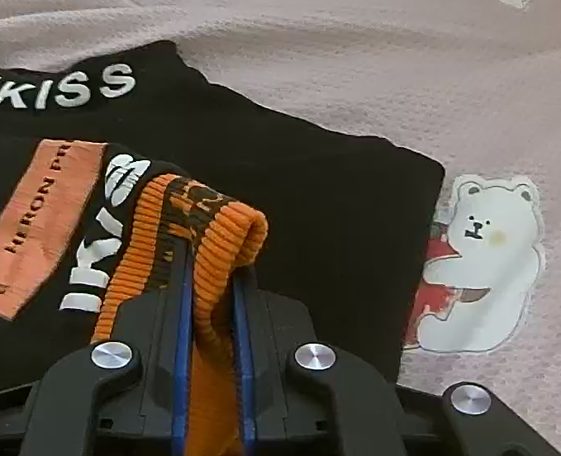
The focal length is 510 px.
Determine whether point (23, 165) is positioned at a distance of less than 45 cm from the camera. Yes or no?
yes
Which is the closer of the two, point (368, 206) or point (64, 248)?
point (64, 248)
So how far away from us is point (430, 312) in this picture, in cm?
19.2 cm
